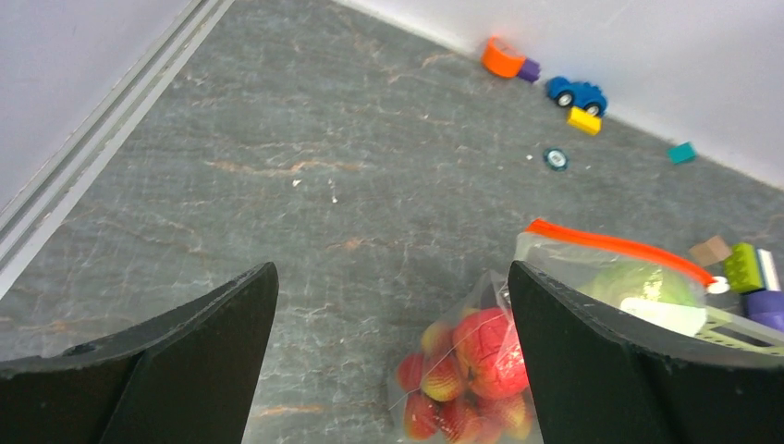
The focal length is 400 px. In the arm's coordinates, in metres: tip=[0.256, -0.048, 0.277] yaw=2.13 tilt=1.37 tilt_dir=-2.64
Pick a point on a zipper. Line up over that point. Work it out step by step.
Zipper: at (673, 263)
Spot straight below the gripper: (321, 368)
Error right in the picture ~ 0.255 m
Error up in the picture ~ 0.064 m
Picture right, in the arm's axes = (cos(yaw), sin(yaw)) = (cos(2.13), sin(2.13)) = (-0.531, 0.848)
Picture up, in the arm's axes = (-sin(yaw), cos(yaw)) = (-0.848, -0.531)
Move = error right * picture right + error up * picture up = 0.255 * (-0.531, 0.848) + 0.064 * (-0.848, -0.531) = (-0.190, 0.182) m
New position = tip + move = (0.256, -0.048) + (-0.190, 0.182) = (0.066, 0.134) m
Length of the move = sqrt((-0.190)**2 + 0.182**2) = 0.263 m
Lined up before moving (within 0.02 m)? 0.263 >= 0.02, so no
